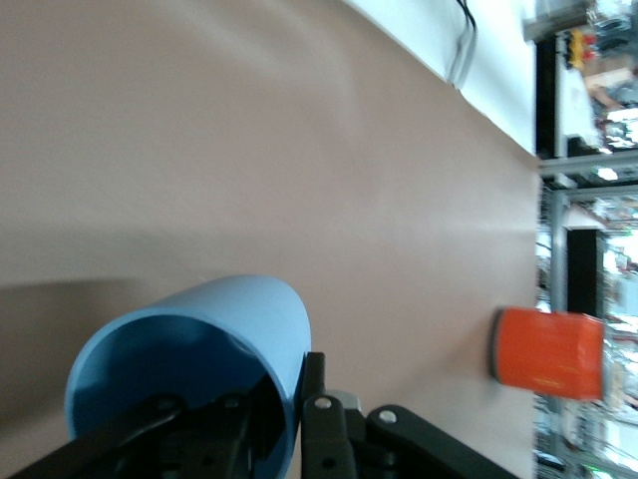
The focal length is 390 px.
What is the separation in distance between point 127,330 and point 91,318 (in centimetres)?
10.0

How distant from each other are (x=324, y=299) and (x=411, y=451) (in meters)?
0.303

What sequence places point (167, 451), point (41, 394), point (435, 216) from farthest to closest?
point (435, 216) > point (41, 394) > point (167, 451)

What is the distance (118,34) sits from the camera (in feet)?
0.777

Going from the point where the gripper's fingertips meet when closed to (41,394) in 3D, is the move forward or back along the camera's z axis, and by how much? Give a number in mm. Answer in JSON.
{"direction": "forward", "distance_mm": 41}

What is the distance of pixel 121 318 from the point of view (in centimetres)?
12.0

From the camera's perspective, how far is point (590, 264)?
5.396ft

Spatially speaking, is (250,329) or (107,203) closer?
(250,329)

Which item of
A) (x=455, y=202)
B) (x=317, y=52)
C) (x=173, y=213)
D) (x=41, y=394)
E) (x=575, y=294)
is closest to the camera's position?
(x=41, y=394)

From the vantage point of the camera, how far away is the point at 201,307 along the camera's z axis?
4.81 inches

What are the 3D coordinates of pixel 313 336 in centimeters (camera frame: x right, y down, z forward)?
(-0.9, 9.2, 38.5)

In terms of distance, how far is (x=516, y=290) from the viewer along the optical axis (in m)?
1.036

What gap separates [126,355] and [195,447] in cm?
7.5

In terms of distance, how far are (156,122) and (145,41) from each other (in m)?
0.052

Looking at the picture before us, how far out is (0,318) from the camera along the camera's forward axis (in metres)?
0.192

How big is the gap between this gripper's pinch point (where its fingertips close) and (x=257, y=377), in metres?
0.048

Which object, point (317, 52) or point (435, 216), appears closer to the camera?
point (317, 52)

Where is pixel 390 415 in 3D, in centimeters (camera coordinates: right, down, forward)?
(1.9, 4.9, 11.0)

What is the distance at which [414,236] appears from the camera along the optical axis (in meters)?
0.560

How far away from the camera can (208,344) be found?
19.3 cm

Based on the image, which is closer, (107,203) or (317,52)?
(107,203)

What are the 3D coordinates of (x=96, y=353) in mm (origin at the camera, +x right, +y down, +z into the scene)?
(-77, 37, 130)

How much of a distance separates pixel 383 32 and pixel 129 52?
35.7 cm

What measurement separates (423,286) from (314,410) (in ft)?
1.623

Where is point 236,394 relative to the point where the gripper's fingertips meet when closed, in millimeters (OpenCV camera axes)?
(-17, -15, -43)

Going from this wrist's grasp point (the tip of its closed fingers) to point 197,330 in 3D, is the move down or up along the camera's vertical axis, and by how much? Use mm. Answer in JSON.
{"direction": "up", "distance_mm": 20}

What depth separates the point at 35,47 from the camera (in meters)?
0.204
